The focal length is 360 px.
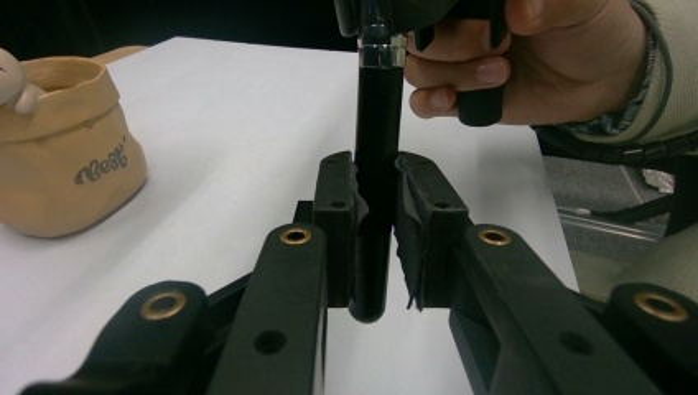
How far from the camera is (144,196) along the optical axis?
0.238m

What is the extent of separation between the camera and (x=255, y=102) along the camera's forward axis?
363mm

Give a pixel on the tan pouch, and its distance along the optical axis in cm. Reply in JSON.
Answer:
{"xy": [63, 148], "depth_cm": 18.4}

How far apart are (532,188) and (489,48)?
0.416 ft

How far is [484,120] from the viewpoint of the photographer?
0.200 meters

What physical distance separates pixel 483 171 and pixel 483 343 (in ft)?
0.713

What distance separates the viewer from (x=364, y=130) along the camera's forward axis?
93 mm

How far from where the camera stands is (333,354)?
0.154m

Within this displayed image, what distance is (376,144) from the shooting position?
0.093 metres

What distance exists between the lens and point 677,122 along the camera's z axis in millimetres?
213

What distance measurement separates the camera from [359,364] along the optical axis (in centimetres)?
15.0

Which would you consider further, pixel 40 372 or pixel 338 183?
pixel 40 372

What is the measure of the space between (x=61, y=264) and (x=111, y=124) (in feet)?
0.268

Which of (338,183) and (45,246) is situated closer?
(338,183)

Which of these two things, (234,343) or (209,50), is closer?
(234,343)

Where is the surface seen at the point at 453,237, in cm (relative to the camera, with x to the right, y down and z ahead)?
(2.2, 0.9, 7.7)

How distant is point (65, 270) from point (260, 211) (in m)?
0.107

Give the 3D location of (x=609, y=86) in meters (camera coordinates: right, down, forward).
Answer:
(0.146, -0.062, 0.198)
